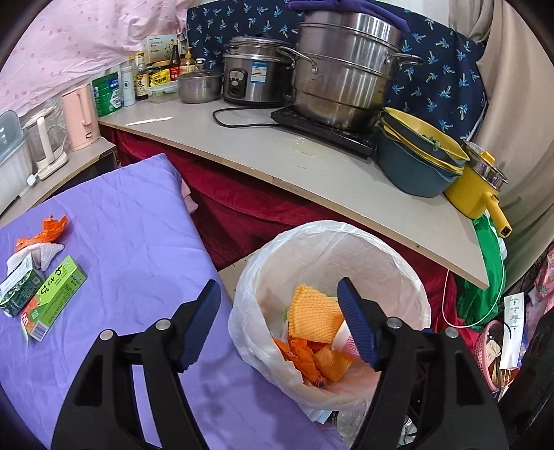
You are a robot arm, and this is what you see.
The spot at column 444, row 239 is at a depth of thirty-two centimetres.
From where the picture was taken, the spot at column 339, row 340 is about twenty-five centimetres away.
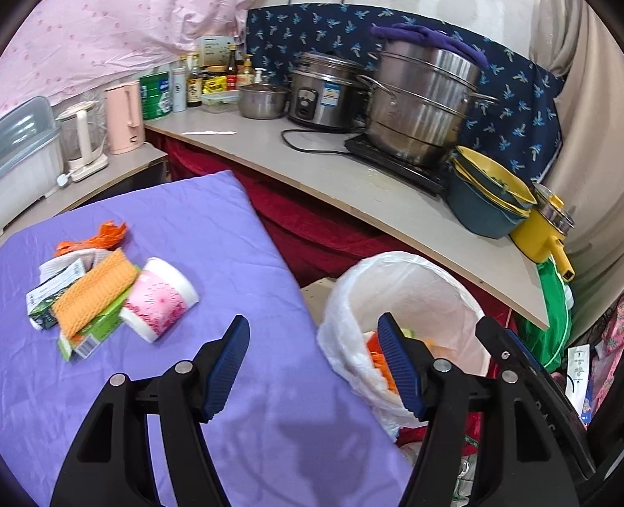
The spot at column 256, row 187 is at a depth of sixty-two centimetres.
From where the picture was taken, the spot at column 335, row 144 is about sixty-six centimetres away.
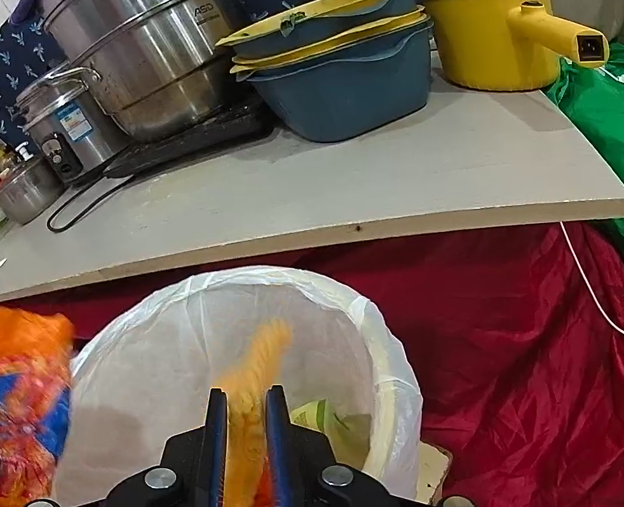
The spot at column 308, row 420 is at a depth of thirty-three centimetres.
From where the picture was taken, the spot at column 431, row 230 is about twenty-seven centimetres away.
